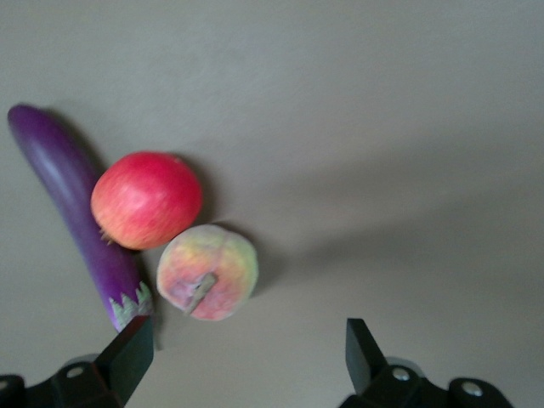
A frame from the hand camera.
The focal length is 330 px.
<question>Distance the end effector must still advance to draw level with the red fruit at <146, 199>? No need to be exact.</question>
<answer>approximately 7 cm</answer>
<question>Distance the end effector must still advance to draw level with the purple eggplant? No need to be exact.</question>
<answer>approximately 11 cm</answer>
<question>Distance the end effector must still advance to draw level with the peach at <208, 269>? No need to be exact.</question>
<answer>approximately 7 cm</answer>
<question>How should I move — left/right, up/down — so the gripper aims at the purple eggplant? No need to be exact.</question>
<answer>15 cm to the left; 7 cm up</answer>
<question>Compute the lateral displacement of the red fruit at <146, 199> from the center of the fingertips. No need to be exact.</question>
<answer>8 cm to the left</answer>
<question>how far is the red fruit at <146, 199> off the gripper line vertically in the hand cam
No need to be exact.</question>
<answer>6 cm up</answer>
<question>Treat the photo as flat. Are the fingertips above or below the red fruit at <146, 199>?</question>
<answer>below</answer>
